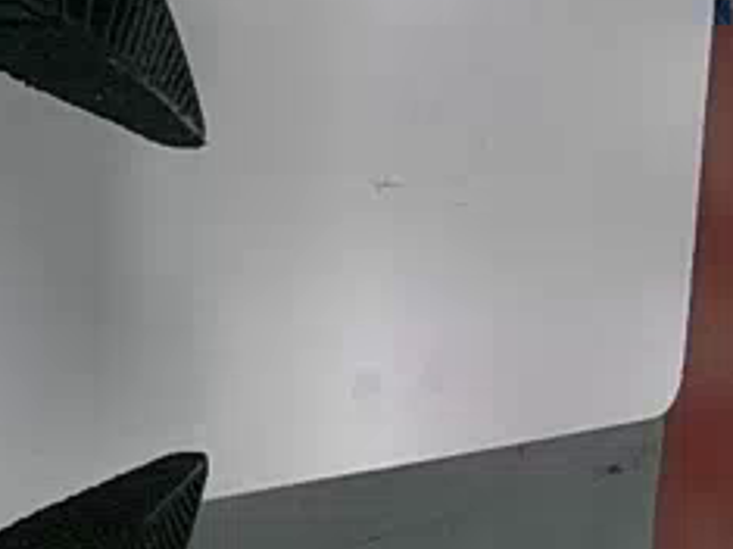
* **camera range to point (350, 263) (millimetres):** 319
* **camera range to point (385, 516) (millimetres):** 1412
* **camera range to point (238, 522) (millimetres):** 1218
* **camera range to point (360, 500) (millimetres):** 1373
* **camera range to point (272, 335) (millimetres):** 298
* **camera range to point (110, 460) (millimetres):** 259
